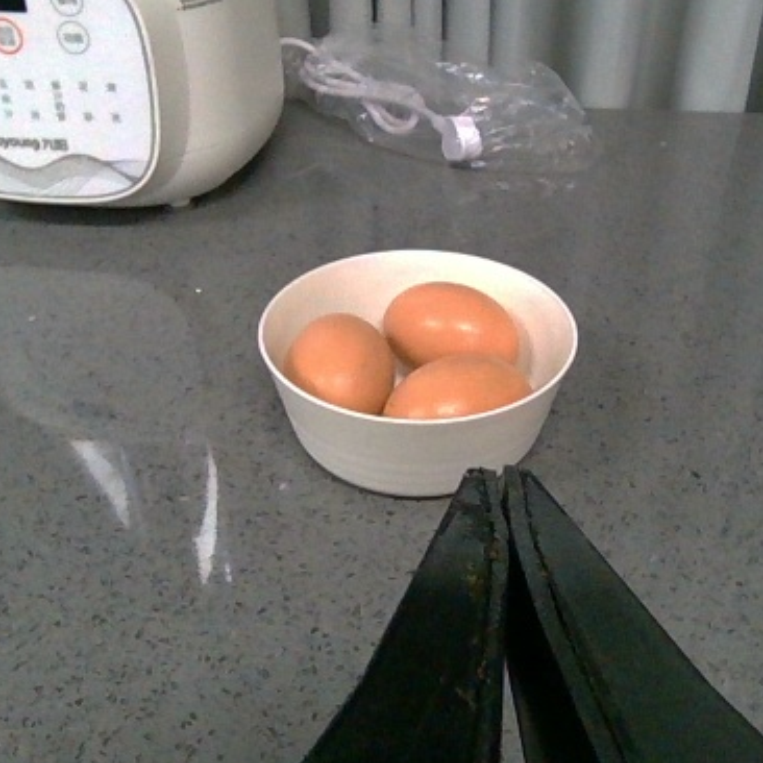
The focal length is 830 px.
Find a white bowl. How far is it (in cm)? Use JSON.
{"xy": [401, 457], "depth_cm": 27.8}
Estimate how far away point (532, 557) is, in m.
0.08
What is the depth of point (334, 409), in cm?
27.1
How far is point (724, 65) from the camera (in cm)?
69.5
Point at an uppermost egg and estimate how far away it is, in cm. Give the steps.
Position in the image: (434, 317)
Edge pixels: (384, 324), (513, 322)
Size in the image = sqrt((513 - 384)^2 + (324 - 322)^2) = 129 px
Physical size: about 5.3 cm
Distance from the camera = focal length * physical size / size in the image = 830 * 5.3 / 129 = 34.1 cm
